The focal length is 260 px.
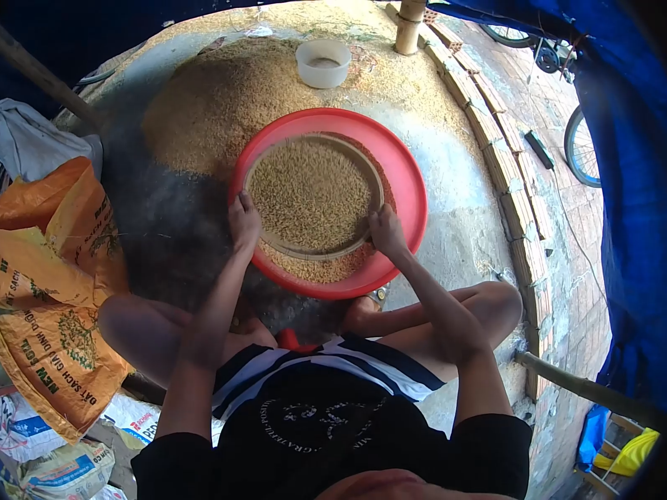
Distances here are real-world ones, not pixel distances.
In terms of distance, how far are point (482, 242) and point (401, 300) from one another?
1.196ft

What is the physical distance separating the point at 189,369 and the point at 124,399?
482mm

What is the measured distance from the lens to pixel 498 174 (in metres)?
0.749

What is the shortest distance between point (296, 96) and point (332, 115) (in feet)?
0.595

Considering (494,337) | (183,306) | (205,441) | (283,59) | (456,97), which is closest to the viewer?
(205,441)

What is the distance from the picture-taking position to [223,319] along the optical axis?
37.5 cm

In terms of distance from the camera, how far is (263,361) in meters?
0.427

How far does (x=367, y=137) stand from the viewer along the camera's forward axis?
2.127 feet

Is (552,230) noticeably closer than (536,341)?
No

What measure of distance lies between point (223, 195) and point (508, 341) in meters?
1.105

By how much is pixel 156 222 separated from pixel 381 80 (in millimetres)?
896

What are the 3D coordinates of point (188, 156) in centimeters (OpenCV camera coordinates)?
(-42.9, -28.4, 64.2)

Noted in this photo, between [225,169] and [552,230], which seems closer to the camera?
[225,169]

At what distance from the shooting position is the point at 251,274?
0.645m

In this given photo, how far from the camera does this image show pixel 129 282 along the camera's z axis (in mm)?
567

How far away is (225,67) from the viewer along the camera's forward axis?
1.754ft

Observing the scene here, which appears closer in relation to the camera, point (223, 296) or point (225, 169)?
point (223, 296)

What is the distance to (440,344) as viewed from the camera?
38.8 cm

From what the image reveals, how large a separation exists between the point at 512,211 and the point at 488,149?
0.238m

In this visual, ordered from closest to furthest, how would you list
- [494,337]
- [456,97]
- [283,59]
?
[494,337]
[283,59]
[456,97]

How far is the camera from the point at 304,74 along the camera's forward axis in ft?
2.284

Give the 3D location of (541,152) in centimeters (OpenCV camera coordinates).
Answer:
(97.5, -44.0, 82.5)

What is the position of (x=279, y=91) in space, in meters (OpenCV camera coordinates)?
(-0.148, -0.463, 0.633)
